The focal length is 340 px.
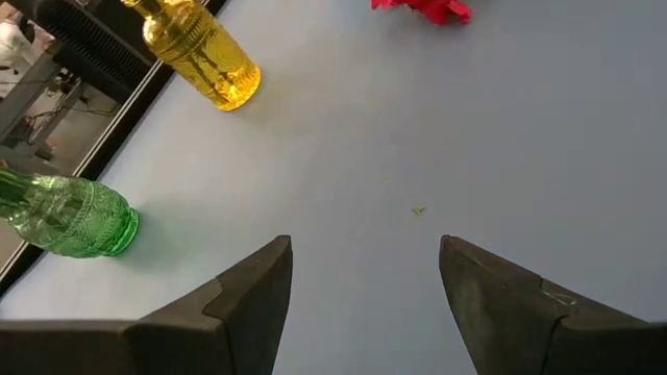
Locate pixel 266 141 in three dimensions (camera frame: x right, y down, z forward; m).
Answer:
(-0.065, -0.046, 0.310)

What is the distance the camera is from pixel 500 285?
0.072m

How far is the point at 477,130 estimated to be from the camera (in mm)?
218

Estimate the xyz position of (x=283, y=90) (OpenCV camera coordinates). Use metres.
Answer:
(-0.052, -0.099, 0.333)

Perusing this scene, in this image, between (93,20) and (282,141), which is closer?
(282,141)

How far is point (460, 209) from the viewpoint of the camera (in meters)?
0.202

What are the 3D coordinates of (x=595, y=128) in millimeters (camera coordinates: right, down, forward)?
(144, -35, 186)

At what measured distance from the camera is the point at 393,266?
20.5cm

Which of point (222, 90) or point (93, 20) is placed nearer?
point (222, 90)

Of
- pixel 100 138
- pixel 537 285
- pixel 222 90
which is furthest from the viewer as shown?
pixel 100 138

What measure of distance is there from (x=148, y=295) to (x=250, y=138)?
0.167 meters

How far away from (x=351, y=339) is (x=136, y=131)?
40.1cm

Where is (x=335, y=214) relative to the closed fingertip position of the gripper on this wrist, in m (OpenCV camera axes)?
(-0.011, -0.002, 0.132)

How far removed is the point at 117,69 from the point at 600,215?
138.9 cm

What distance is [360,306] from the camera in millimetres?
204

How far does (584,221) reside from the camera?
6.68 inches

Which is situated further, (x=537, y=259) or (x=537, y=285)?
(x=537, y=259)

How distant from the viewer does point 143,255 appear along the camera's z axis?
32.1cm

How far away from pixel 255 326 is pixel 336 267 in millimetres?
152

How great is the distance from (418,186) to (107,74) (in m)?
1.350

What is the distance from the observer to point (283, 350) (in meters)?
0.214

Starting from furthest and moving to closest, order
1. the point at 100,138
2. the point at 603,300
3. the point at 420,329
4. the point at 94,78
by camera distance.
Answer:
1. the point at 94,78
2. the point at 100,138
3. the point at 420,329
4. the point at 603,300

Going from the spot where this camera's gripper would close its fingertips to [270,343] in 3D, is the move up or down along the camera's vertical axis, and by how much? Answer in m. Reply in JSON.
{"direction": "down", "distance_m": 0.019}

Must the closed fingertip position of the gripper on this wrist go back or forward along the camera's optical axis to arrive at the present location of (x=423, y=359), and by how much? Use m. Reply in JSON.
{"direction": "forward", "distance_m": 0.066}

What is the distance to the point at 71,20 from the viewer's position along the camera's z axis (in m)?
1.007

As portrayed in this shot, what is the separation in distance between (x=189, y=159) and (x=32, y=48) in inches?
129.11

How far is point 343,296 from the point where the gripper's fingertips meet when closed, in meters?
0.112
